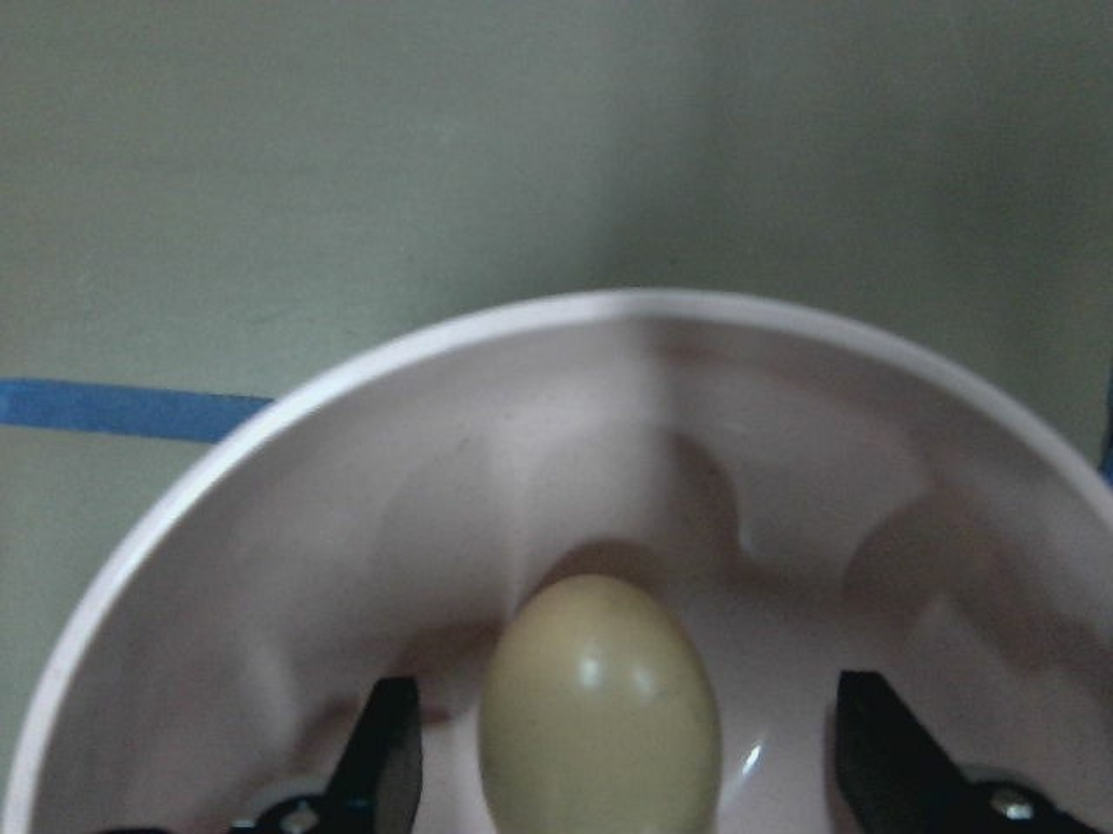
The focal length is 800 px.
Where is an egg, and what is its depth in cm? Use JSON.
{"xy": [600, 742], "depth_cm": 12.4}
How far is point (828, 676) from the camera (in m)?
0.155
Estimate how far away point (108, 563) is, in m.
0.164
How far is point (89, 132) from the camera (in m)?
0.156
